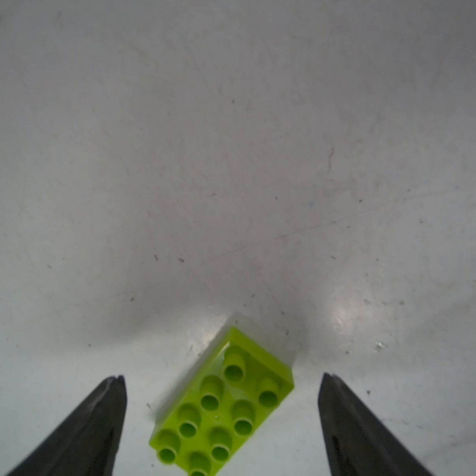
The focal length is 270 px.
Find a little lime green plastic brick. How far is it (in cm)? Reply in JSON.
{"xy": [242, 382], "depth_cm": 10.5}
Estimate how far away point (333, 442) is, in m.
0.090
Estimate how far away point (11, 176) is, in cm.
11.0
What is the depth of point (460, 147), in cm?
8.8
